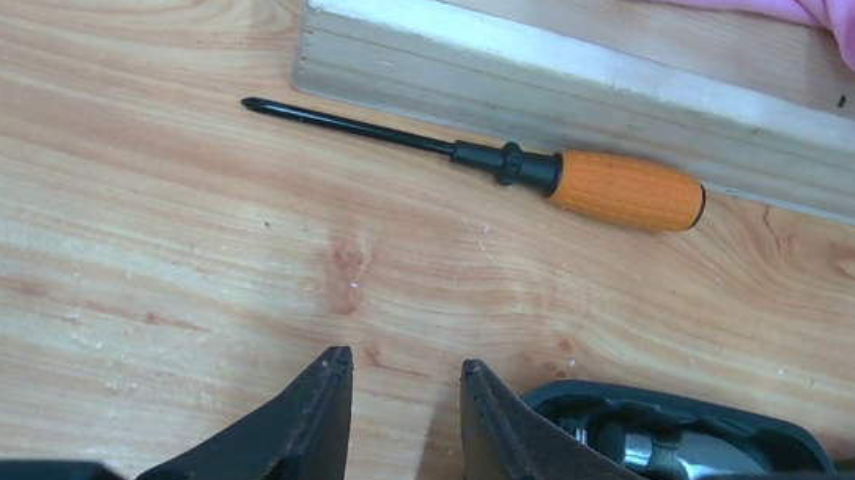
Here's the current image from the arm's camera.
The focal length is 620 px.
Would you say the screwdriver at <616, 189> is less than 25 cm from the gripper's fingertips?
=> Yes
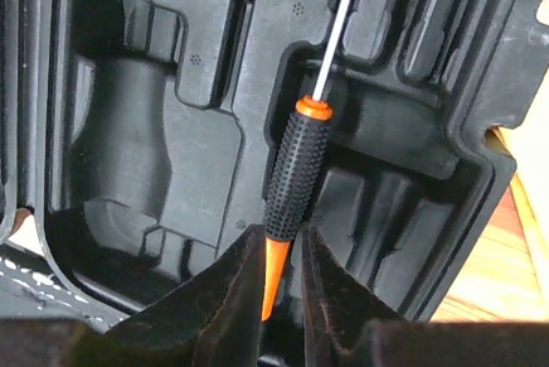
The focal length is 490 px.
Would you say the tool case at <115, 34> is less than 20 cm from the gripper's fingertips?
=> Yes
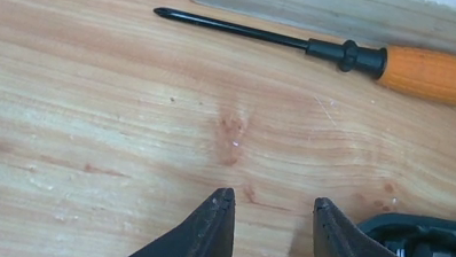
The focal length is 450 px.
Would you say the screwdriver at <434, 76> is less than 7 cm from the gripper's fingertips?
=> No
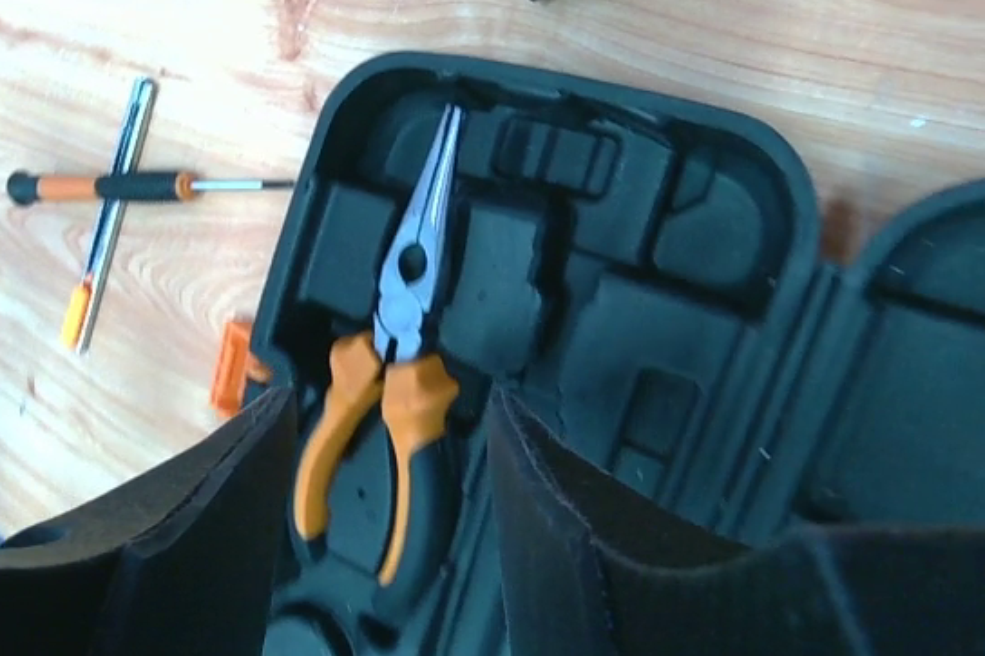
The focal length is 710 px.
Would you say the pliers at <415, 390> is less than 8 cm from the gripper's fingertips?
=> Yes
